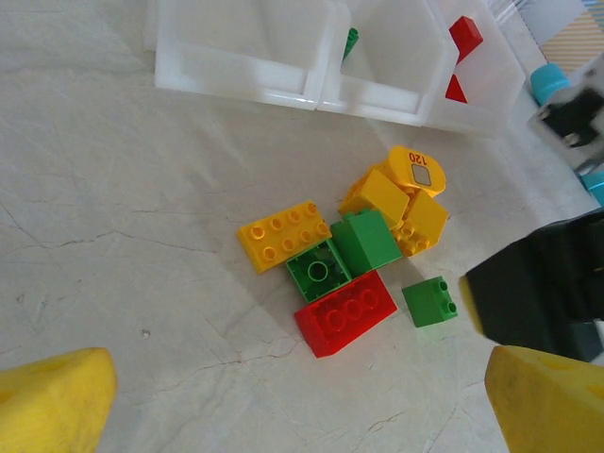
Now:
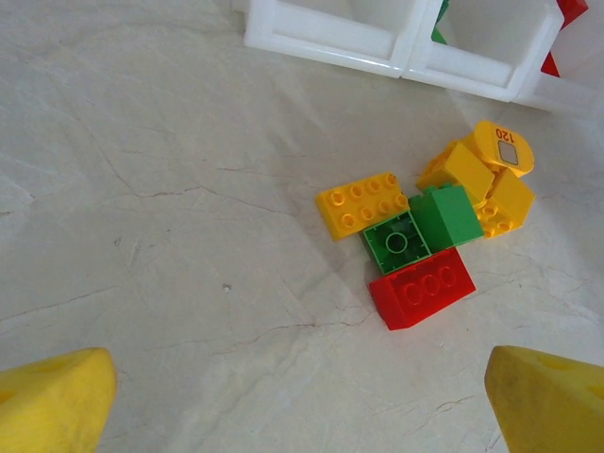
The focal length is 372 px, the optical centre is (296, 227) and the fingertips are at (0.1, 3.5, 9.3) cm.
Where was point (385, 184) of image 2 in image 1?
[306, 214]
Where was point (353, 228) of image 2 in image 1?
[274, 261]
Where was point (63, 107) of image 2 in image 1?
out of view
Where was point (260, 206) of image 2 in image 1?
[179, 246]
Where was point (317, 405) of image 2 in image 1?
[246, 443]
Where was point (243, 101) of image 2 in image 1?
[158, 140]
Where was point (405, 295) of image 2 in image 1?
[328, 323]
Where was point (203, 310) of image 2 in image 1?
[120, 360]
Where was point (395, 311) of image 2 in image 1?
[319, 339]
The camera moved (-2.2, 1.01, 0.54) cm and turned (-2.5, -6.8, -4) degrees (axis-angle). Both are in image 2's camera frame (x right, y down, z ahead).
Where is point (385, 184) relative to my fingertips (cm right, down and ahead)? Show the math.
Same point in image 1: (306, 214)
Lens distortion: small
With the camera's turn undone = (306, 214) rotated by (2.5, 6.8, 4) degrees = (352, 200)
Parallax in x = 352 - 385 = -33 px
Pixels from centre = 352 - 296 = 56 px
Depth = (focal length × move right - pixels from centre × move ahead) / parallax = (372 × (-2.2) - 56 × 0.54) / (-33) = (-818.4 - 30.24) / (-33) = -848.64 / (-33) = 25.7 cm
Right of the camera = (x - centre x) × depth / focal length = (385 - 296) × 25.7 / 372 = 6.1 cm
Down from the camera = (y - centre y) × depth / focal length = (184 - 227) × 25.7 / 372 = -3.0 cm
From the fingertips = (right, down, depth) - fingertips = (6.1, -3.0, 25.7) - (0.1, 3.5, 9.3) = (6.0, -6.5, 16.4) cm
Between the fingers? no
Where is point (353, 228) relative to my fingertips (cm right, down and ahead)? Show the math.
Same point in image 1: (274, 261)
Lens distortion: small
With the camera's turn undone = (274, 261) rotated by (2.5, 6.8, 4) degrees = (316, 245)
Parallax in x = 316 - 353 = -37 px
Pixels from centre = 316 - 296 = 20 px
Depth = (focal length × move right - pixels from centre × move ahead) / parallax = (372 × (-2.2) - 20 × 0.54) / (-37) = (-818.4 - 10.8) / (-37) = -829.2 / (-37) = 22.4 cm
Right of the camera = (x - centre x) × depth / focal length = (353 - 296) × 22.4 / 372 = 3.4 cm
Down from the camera = (y - centre y) × depth / focal length = (228 - 227) × 22.4 / 372 = 0.1 cm
From the fingertips = (right, down, depth) - fingertips = (3.4, 0.1, 22.4) - (0.1, 3.5, 9.3) = (3.3, -3.4, 13.1) cm
Between the fingers? no
